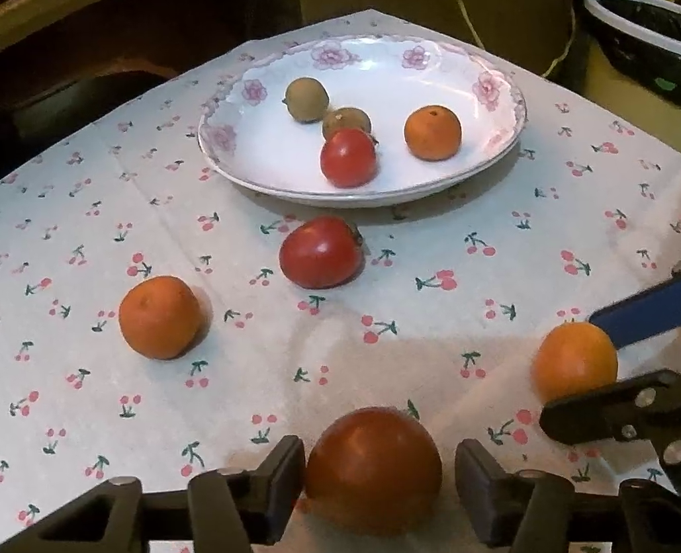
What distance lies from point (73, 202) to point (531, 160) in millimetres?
289

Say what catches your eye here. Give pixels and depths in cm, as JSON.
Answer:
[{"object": "loose orange", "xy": [159, 317], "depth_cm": 19.0}, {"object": "dark red tomato", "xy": [374, 471], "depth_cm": 12.5}, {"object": "flowered plate", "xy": [482, 74], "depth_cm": 28.4}, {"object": "cherry-print tablecloth", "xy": [45, 405], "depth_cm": 19.2}]

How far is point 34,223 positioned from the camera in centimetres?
28.3

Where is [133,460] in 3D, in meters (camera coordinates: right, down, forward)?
(-0.083, 0.070, 0.173)

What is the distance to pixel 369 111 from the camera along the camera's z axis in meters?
0.300

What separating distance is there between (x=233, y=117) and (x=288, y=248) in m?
0.124

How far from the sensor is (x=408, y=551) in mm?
142

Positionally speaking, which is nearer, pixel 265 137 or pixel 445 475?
pixel 445 475

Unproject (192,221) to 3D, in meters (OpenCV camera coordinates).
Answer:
(-0.081, -0.031, 0.261)

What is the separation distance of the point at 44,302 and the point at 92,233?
53 mm

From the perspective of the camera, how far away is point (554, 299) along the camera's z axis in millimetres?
203

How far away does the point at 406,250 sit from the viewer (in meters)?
0.230

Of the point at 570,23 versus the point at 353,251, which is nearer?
the point at 353,251

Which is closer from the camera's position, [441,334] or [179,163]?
[441,334]

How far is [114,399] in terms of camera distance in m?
0.192

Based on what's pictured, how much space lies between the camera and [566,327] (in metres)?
0.165

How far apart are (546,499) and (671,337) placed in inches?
5.82

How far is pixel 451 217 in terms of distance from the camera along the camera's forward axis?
242 millimetres
